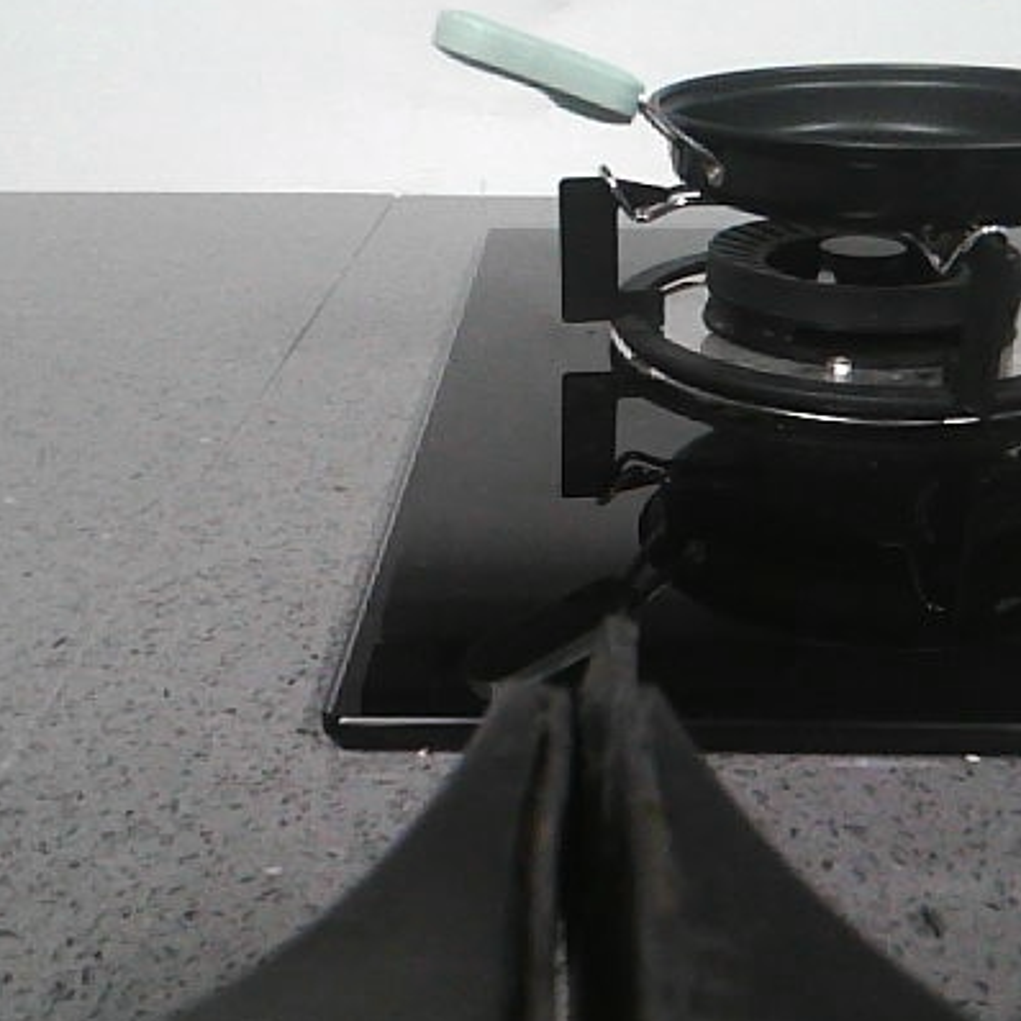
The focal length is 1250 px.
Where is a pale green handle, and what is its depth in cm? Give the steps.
Pixel: (575, 80)
Edge pixels: (436, 24), (638, 105)
Apparent size = sqrt((638 - 436)^2 + (105 - 24)^2) = 218 px
True size: about 6.3 cm
Distance from the camera = focal length * true size / apparent size = 1250 * 6.3 / 218 = 36.1 cm
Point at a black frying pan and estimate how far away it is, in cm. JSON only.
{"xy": [991, 165], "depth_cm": 35.3}
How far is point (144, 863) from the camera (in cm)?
22.0
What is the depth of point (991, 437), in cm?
38.1
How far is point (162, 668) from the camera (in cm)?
27.6
